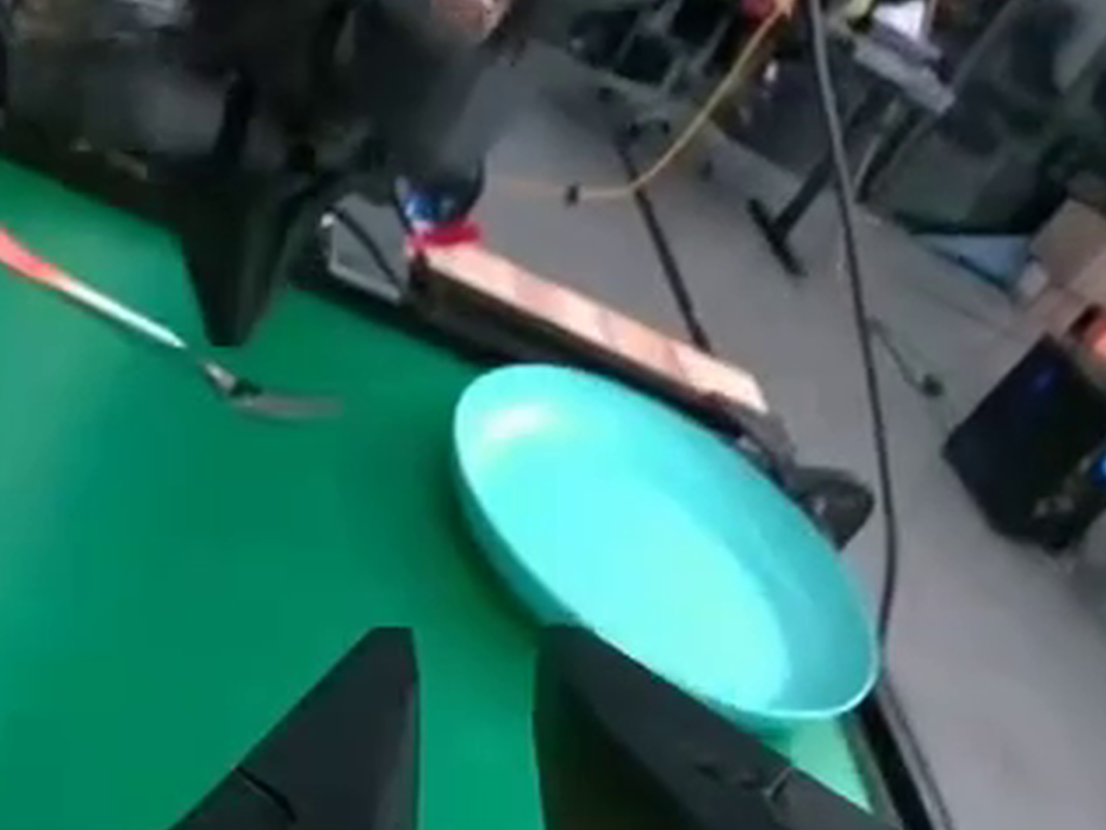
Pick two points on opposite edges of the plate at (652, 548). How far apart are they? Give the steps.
Real span ≈ 23.4 cm
Edges: (456, 438), (877, 653)
Span in pixels = sqrt((877 - 456)^2 + (653 - 438)^2) = 473 px
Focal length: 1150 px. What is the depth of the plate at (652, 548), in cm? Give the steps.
Distance = focal length * real span / span in pixels = 1150 * 23.4 / 473 = 56.9 cm
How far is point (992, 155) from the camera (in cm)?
435.6
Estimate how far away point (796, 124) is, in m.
3.99
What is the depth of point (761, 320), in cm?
344.8
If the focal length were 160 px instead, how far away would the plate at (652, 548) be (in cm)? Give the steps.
Distance = focal length * real span / span in pixels = 160 * 23.4 / 473 = 7.9 cm
